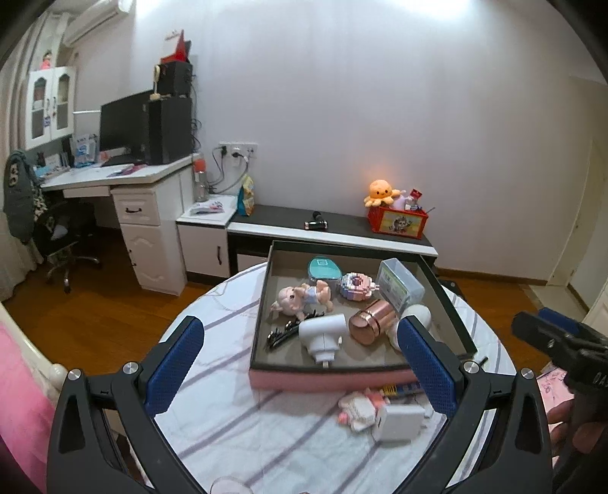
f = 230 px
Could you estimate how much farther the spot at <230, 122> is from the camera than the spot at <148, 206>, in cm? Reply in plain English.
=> Subtracting the depth of the spot at <148, 206> from that of the spot at <230, 122> gives 28.3cm.
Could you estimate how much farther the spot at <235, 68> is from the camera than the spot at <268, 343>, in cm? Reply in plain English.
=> Subtracting the depth of the spot at <268, 343> from that of the spot at <235, 68> gives 75.5cm.
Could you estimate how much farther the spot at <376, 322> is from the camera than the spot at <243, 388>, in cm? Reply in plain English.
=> Subtracting the depth of the spot at <243, 388> from that of the spot at <376, 322> gives 5.2cm.
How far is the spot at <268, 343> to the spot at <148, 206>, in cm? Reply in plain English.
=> The spot at <268, 343> and the spot at <148, 206> sit about 100.3cm from each other.
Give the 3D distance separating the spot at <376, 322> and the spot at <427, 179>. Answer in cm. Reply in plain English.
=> The spot at <376, 322> and the spot at <427, 179> sit about 140.2cm from each other.
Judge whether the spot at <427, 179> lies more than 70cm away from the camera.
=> Yes.
